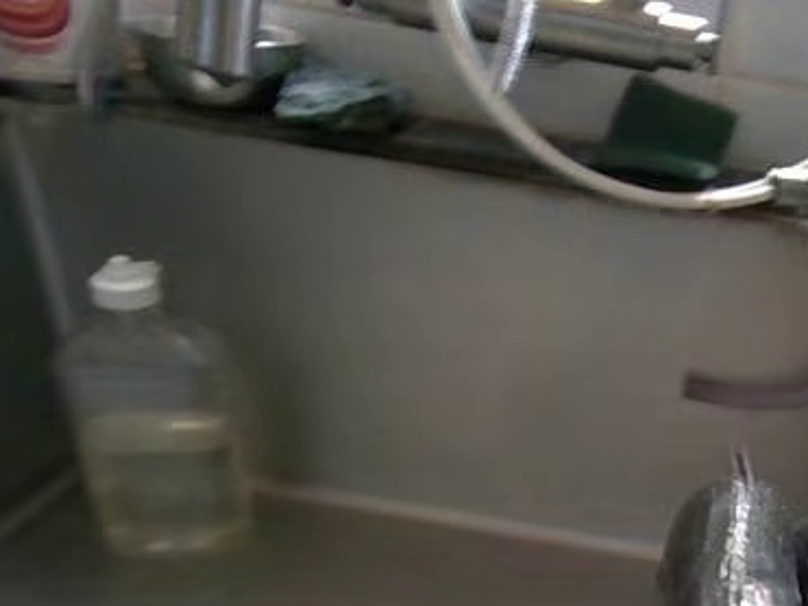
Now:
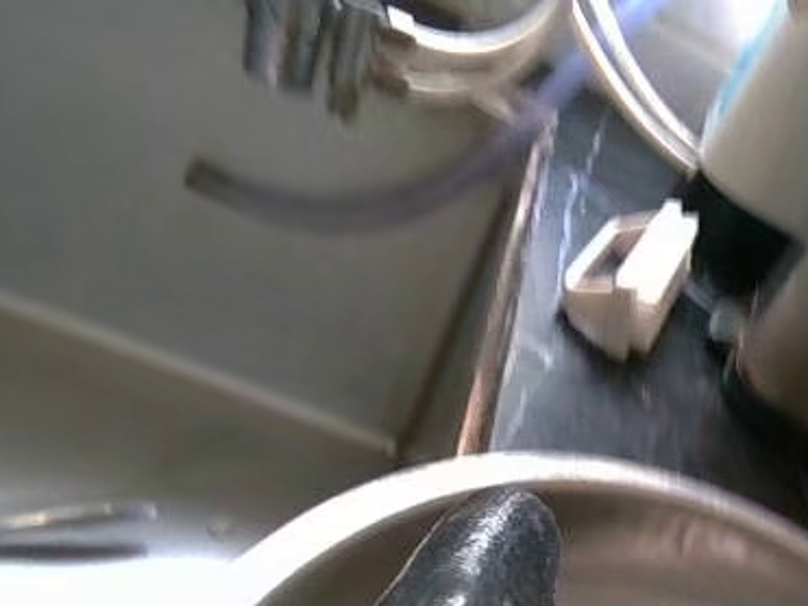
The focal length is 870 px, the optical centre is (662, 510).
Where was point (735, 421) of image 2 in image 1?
out of view
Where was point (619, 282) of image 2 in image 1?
out of view
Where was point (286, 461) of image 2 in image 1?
out of view
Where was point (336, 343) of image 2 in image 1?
out of view
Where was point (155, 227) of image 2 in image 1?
[655, 441]
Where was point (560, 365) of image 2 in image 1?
out of view
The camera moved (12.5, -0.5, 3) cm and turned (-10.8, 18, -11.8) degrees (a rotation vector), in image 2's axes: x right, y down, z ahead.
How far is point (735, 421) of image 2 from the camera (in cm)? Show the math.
Same point in image 1: out of view, so can't triangulate
Depth by eye ≈ 30.6 cm
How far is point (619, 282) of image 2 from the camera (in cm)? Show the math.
Same point in image 1: out of view, so can't triangulate
Depth by eye ≈ 28.9 cm
